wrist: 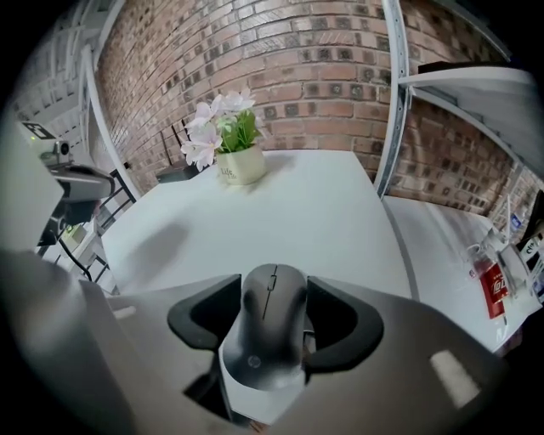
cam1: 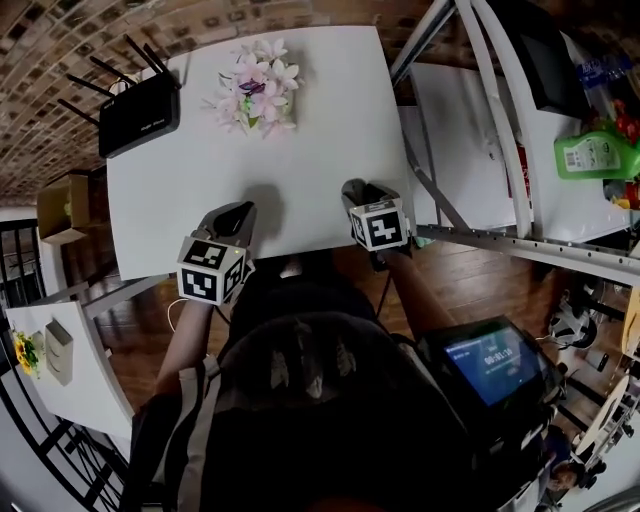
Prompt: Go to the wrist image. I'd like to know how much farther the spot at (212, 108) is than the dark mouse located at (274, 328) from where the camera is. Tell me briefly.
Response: The spot at (212, 108) is farther by 9.1 centimeters.

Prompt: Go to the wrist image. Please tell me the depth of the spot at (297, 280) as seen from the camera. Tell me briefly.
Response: That's 11.3 centimeters.

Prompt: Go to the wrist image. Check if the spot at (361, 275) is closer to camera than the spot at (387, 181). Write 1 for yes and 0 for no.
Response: 1

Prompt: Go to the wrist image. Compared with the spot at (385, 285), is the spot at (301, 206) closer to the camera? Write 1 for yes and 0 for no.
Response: 0

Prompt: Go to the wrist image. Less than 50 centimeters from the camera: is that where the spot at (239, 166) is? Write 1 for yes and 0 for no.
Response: 1

